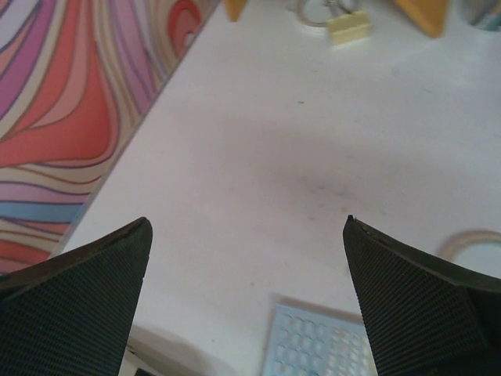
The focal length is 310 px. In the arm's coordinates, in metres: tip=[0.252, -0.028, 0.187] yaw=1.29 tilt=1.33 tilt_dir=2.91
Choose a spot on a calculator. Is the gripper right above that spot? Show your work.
Calculator: at (310, 344)
Spot straight below the gripper: (284, 281)
Error right in the image ≈ 0.021 m
Error up in the image ≈ -0.056 m
Image right, in the arm's axes = (cos(yaw), sin(yaw)) = (cos(1.29), sin(1.29)) = (0.277, 0.961)
Image up, in the arm's axes = (-sin(yaw), cos(yaw)) = (-0.961, 0.277)
Move = error right × image right + error up × image up = 0.021 × (0.277, 0.961) + (-0.056) × (-0.961, 0.277) = (0.060, 0.005) m
New position = tip + move = (0.252, -0.028) + (0.060, 0.005) = (0.312, -0.023) m
Distance to move = √(0.060² + 0.005²) = 0.060 m
Lined up (within 0.02 m)? 0.060 ≥ 0.02, so no
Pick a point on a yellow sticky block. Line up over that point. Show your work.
Yellow sticky block: at (347, 27)
Spot straight below the gripper: (284, 281)
Error right in the image ≈ 0.101 m
Error up in the image ≈ 0.317 m
Image right, in the arm's axes = (cos(yaw), sin(yaw)) = (cos(1.29), sin(1.29)) = (0.277, 0.961)
Image up, in the arm's axes = (-sin(yaw), cos(yaw)) = (-0.961, 0.277)
Move = error right × image right + error up × image up = 0.101 × (0.277, 0.961) + 0.317 × (-0.961, 0.277) = (-0.277, 0.185) m
New position = tip + move = (0.252, -0.028) + (-0.277, 0.185) = (-0.025, 0.157) m
Distance to move = √((-0.277)² + 0.185²) = 0.333 m
Already lined up (within 0.02 m)? 0.333 ≥ 0.02, so no
